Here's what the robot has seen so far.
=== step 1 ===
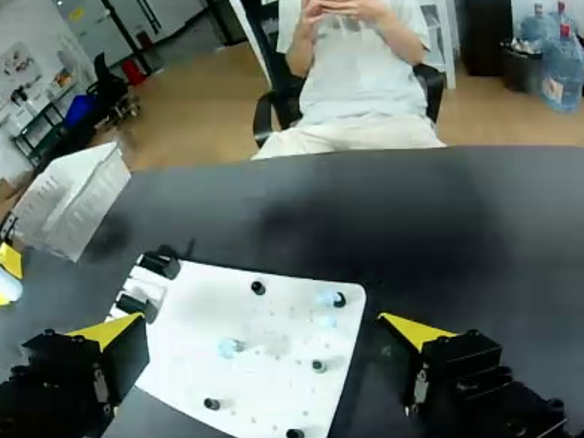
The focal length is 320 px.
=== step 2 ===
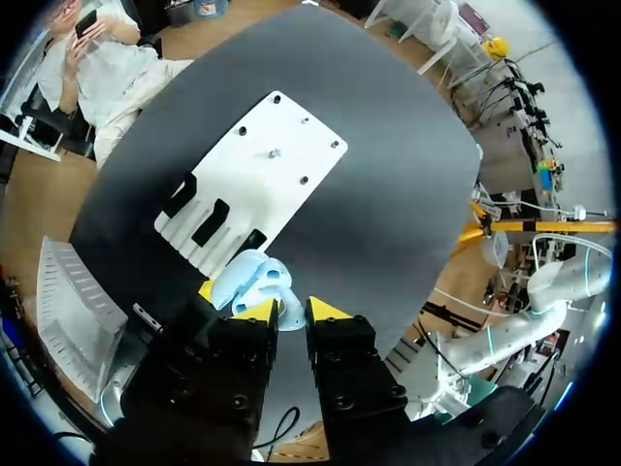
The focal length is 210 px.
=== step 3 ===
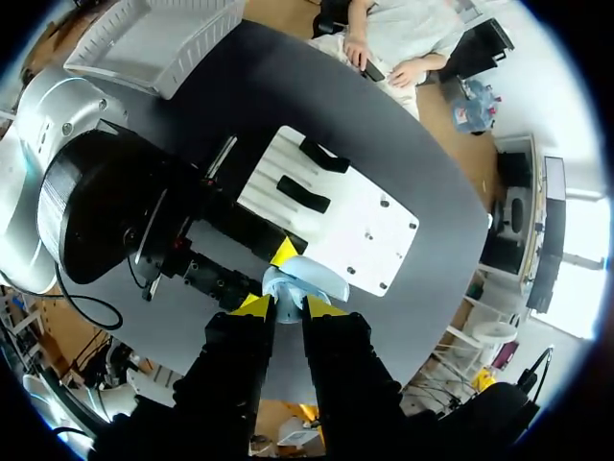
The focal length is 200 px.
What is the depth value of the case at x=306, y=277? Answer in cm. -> 11.7 cm
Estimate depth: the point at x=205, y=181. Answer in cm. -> 10.7 cm
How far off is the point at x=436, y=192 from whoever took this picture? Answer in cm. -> 35.0 cm
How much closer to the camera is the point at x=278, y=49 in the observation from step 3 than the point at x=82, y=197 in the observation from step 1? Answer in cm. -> 21.3 cm
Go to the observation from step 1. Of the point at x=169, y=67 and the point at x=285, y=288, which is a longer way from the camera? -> the point at x=169, y=67
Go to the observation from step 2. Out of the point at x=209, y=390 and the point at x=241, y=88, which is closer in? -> the point at x=209, y=390
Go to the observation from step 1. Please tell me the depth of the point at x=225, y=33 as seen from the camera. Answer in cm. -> 346.3 cm
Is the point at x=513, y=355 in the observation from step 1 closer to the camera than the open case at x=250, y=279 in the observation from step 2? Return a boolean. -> false
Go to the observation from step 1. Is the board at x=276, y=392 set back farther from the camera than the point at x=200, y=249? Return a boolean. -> false
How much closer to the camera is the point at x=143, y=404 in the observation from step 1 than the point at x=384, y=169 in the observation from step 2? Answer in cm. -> 7.4 cm
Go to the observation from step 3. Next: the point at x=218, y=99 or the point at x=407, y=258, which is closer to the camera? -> the point at x=218, y=99
